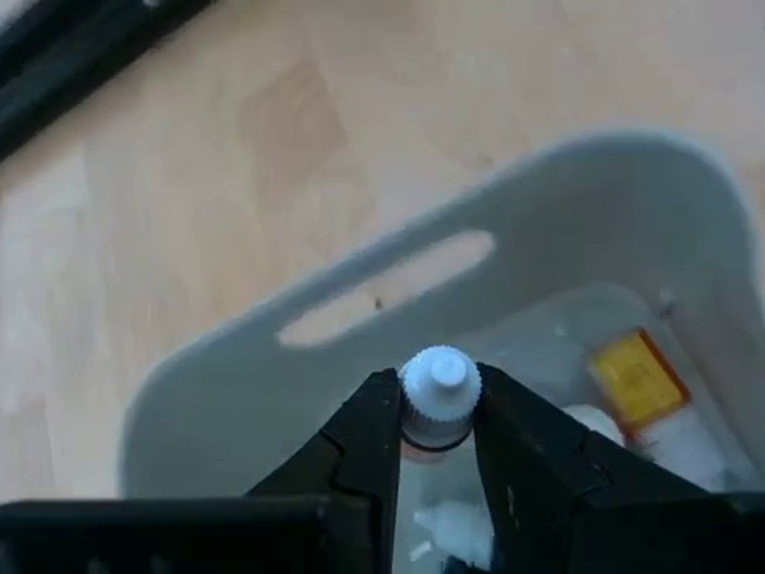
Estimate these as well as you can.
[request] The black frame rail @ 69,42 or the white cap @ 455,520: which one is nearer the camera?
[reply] The white cap.
